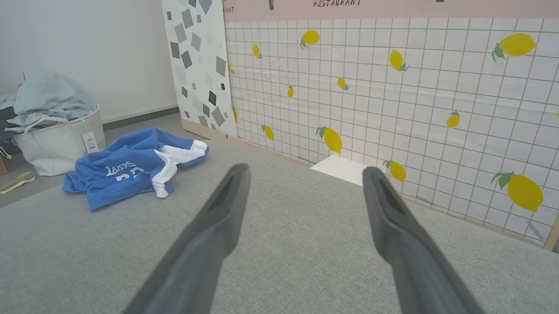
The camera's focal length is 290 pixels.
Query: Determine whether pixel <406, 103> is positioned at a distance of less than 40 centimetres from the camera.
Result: No
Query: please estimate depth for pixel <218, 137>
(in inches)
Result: It's roughly 62.1 inches from the lens.
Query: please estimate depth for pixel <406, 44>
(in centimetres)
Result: It's 76.3 centimetres away.
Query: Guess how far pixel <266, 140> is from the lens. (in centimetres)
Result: Its depth is about 131.3 centimetres.
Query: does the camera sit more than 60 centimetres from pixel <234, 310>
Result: No
